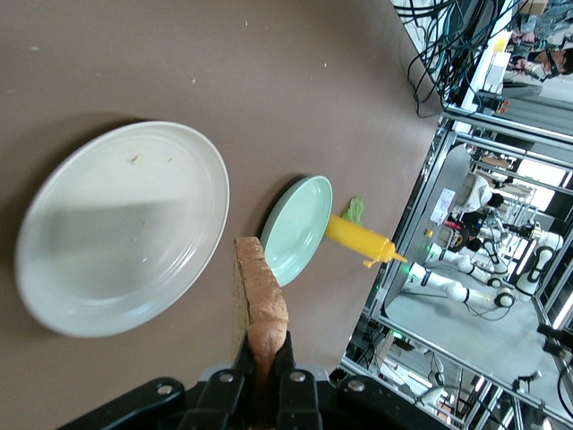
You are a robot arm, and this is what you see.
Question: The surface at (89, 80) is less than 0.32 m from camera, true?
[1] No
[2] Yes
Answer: [2] Yes

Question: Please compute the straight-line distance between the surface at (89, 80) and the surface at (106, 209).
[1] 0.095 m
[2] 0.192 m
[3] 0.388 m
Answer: [1] 0.095 m

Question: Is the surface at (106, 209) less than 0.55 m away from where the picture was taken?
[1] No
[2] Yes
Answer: [2] Yes

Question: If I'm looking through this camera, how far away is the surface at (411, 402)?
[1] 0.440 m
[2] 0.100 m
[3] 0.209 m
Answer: [2] 0.100 m

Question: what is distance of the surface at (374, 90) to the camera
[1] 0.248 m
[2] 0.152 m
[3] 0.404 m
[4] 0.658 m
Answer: [4] 0.658 m

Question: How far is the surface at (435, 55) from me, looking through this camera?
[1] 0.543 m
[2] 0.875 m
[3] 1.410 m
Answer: [2] 0.875 m

